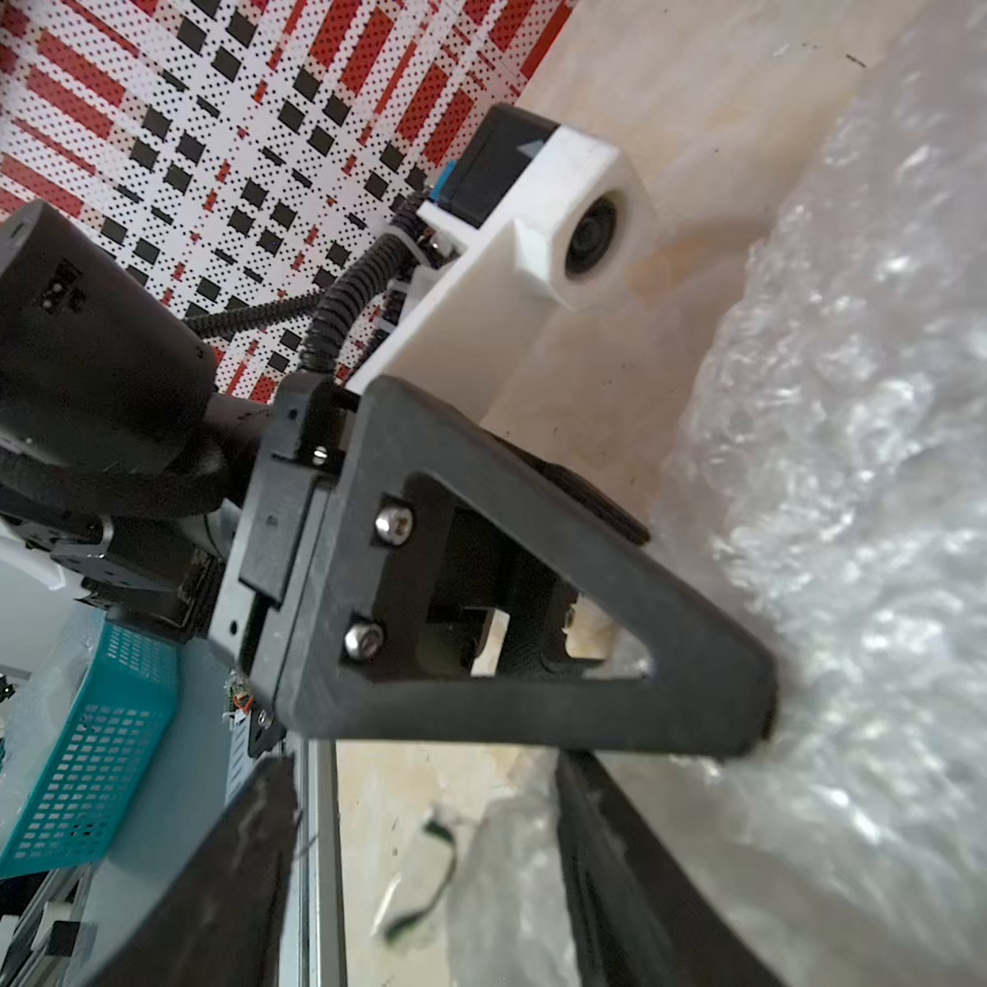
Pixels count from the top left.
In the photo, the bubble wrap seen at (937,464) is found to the right of the gripper.
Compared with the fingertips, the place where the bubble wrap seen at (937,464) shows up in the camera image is higher.
